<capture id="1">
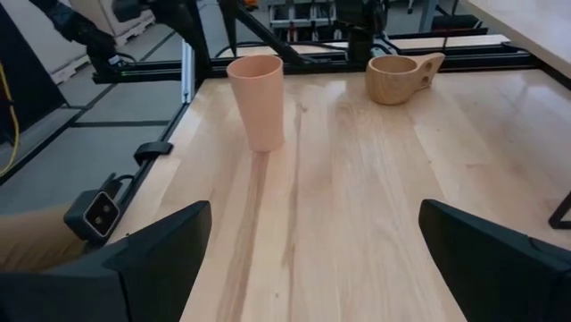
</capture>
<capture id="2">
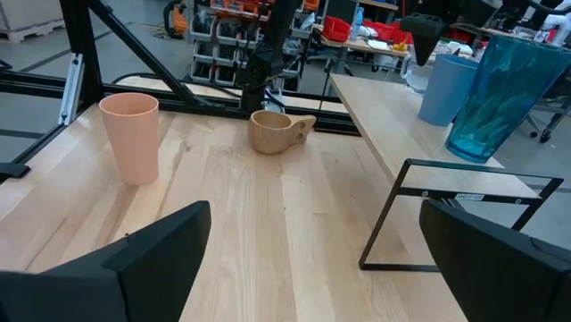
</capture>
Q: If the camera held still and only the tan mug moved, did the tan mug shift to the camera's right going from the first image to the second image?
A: no
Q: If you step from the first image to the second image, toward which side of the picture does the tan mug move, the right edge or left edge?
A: left edge
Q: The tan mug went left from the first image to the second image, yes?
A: yes
